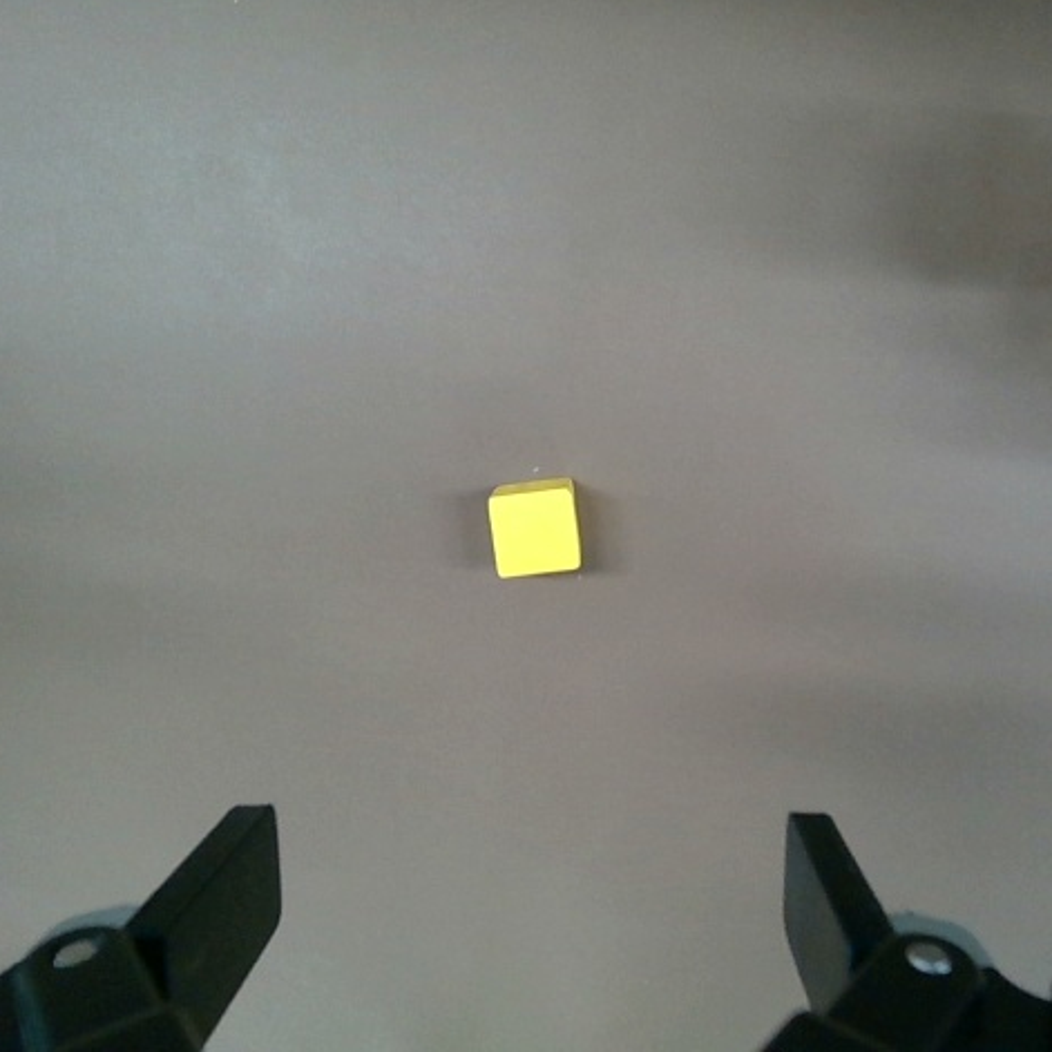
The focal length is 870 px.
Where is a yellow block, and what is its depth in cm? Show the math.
Pixel: (530, 514)
Opposite edges: (529, 484), (540, 572)
Size in the image = sqrt((540 - 529)^2 + (572 - 484)^2) = 89 px
Physical size ≈ 5.3 cm
Distance = focal length * physical size / size in the image = 870 * 5.3 / 89 = 51.8 cm
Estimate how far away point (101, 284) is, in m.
0.542
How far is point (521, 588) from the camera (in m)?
0.571
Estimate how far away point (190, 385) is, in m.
0.552
